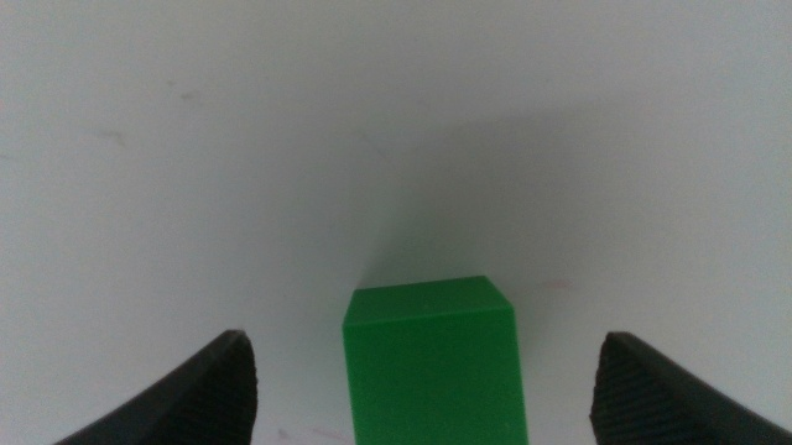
(1) In which direction and by how much should the end effector translate sideways to align with the cube? Use a full sentence.
Solution: The left-right offset of the cube with respect to the end effector is 0.4 cm right.
(2) Robot self-check: advance 6 cm in gripper direction; still short of the cube? (Y/N)
Solution: N.
